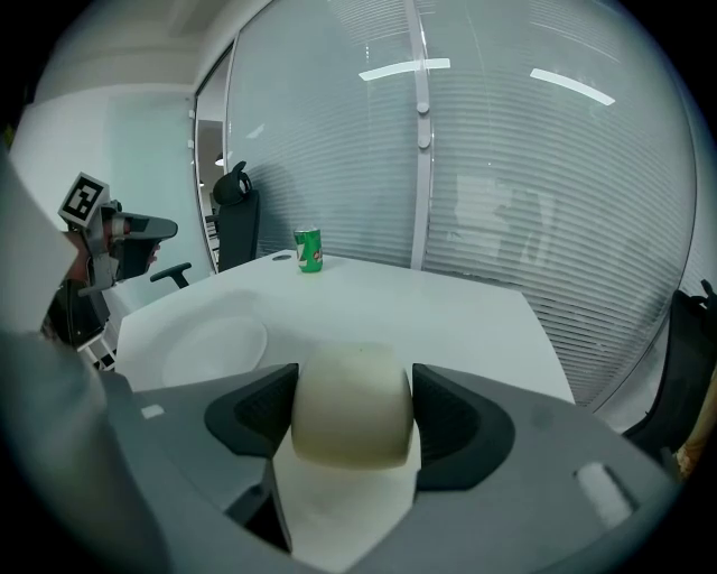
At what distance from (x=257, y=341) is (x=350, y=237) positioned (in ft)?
1.495

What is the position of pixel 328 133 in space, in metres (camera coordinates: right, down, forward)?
(-0.097, -0.504, 0.446)

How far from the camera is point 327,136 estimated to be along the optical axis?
0.451m

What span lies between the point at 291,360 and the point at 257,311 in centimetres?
14.2

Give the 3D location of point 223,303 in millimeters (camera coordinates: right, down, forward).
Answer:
(-278, 37, 295)

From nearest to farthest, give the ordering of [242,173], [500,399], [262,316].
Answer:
[500,399] → [262,316] → [242,173]

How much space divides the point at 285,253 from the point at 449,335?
1.947 ft

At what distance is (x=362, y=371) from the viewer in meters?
0.073

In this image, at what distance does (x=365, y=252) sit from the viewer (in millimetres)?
569

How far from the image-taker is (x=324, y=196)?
55.6cm

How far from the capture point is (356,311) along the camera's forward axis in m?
0.279

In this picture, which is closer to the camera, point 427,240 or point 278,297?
point 278,297

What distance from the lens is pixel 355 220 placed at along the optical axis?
1.762 ft

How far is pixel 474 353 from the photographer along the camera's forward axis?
0.185 m

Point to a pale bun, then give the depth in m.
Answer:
(351, 404), 0.062 m

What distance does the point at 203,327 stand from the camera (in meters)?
0.215

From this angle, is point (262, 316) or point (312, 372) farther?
point (262, 316)

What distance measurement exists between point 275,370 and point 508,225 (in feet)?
1.723
